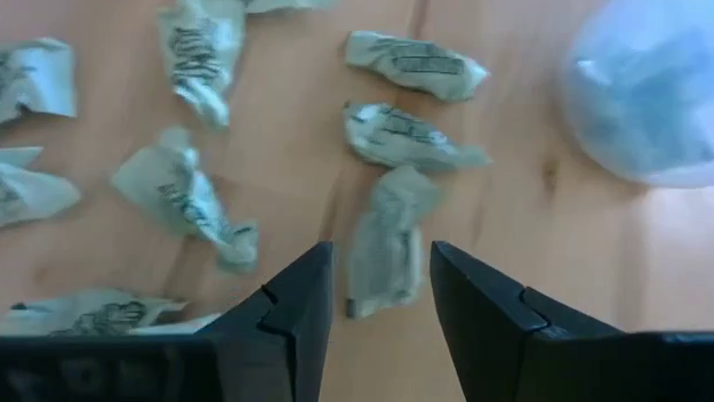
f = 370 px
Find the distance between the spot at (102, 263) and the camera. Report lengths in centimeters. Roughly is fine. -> That's 11 cm.
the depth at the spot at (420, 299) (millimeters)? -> 131 mm from the camera.
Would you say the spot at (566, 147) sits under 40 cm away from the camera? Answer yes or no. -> yes
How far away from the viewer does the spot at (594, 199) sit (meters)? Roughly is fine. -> Somewhere near 0.16 m.
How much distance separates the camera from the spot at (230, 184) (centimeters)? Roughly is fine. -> About 13 cm from the camera.
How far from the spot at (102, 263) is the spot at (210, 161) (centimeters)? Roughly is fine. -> They're about 5 cm apart.
